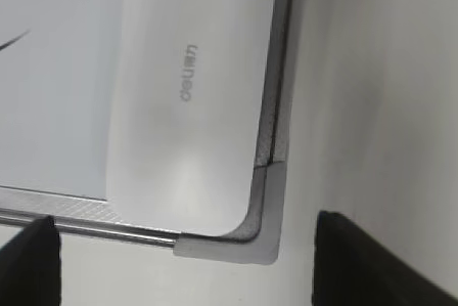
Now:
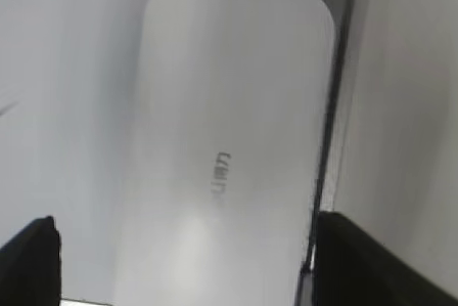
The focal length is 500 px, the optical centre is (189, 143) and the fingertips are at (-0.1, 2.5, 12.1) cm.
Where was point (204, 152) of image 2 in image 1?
[176, 44]
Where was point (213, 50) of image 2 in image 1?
out of view
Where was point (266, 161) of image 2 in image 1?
[226, 51]
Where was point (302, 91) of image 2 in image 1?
out of view
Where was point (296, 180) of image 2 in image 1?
[251, 67]
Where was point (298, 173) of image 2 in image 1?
[251, 61]
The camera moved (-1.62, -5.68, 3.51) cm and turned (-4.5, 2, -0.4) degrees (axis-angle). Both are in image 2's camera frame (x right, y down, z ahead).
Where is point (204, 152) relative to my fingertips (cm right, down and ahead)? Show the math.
Match in image 1: (176, 44)
Lens distortion: small
With the camera's turn undone = (176, 44) rotated by (4.5, -2, 0.4) degrees = (159, 2)
Disparity in y = 2 - 152 = -150 px
Pixels from centre = 2 - 143 = -141 px
Depth = (focal length * move down - pixels from centre * move ahead) / disparity = (500 * (-5.68) - (-141) * 3.51) / (-150) = (-2840 - (-494.91)) / (-150) = -2345.09 / (-150) = 15.6 cm
Right of the camera = (x - centre x) * depth / focal length = (204 - 189) * 15.6 / 500 = 0.5 cm
Down from the camera = (y - centre y) * depth / focal length = (152 - 143) * 15.6 / 500 = 0.3 cm
Offset = (right, down, depth) - fingertips = (0.5, 0.3, 15.6) - (-0.1, 2.5, 12.1) = (0.6, -2.2, 3.5) cm
Would closing now pinch that exact spot? no
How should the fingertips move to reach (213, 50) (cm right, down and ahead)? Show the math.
Match in image 1: out of view, so can't triangulate
Estimated depth ≈ 15.7 cm
Right of the camera = (x - centre x) * depth / focal length = (213 - 189) * 15.7 / 500 = 0.8 cm
Down from the camera = (y - centre y) * depth / focal length = (50 - 143) * 15.7 / 500 = -2.9 cm
Offset = (right, down, depth) - fingertips = (0.8, -2.9, 15.7) - (-0.1, 2.5, 12.1) = (0.9, -5.4, 3.6) cm
Would closing now pinch that exact spot? no
